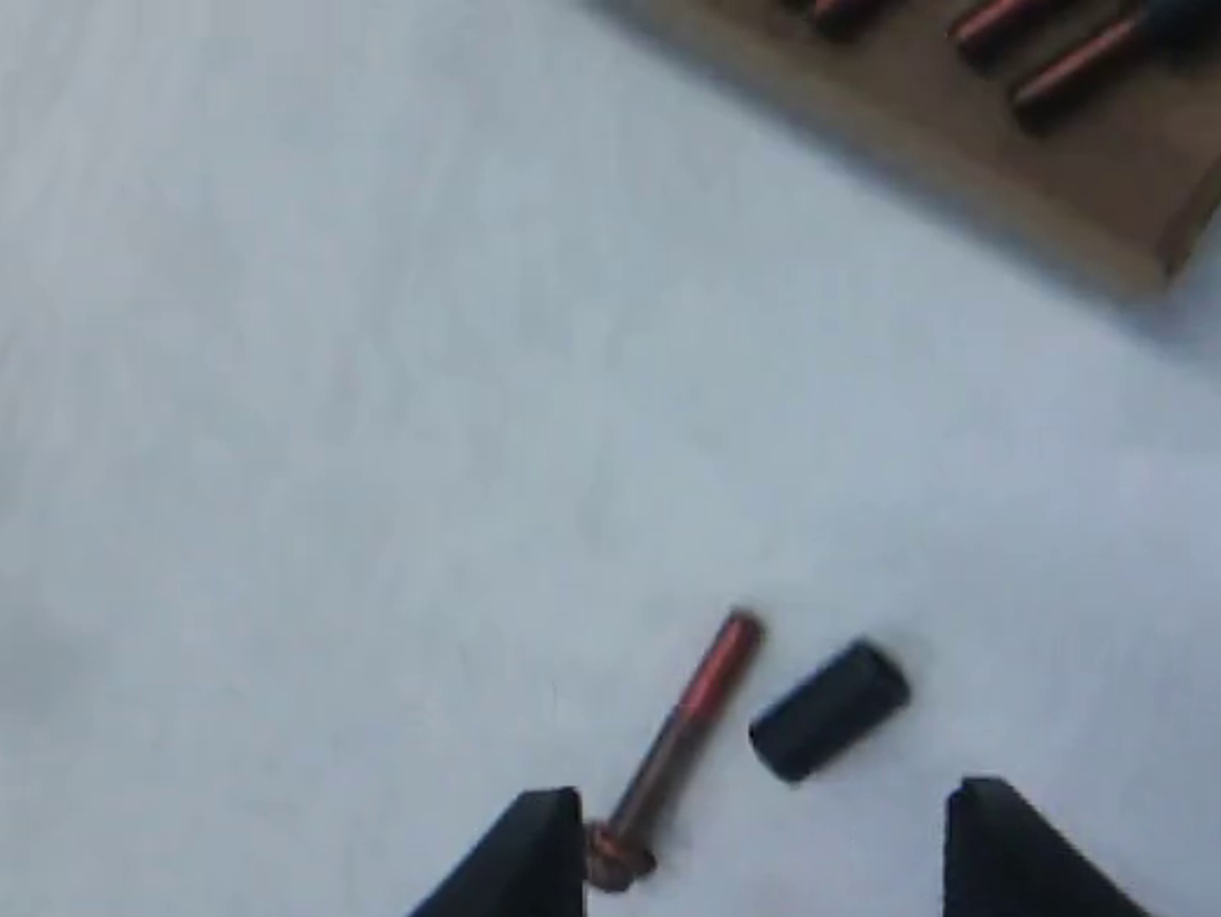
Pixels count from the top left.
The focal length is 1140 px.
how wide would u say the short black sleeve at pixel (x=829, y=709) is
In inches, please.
0.7 in.
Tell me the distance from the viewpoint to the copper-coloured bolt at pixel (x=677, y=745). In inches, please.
10.6 in.
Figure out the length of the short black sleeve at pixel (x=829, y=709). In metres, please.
0.038 m.
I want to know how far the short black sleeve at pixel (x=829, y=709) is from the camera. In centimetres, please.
25.3 cm.
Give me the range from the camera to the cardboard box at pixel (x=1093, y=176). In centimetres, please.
23.8 cm.
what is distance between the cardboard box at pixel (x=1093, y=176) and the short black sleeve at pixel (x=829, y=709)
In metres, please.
0.126 m.
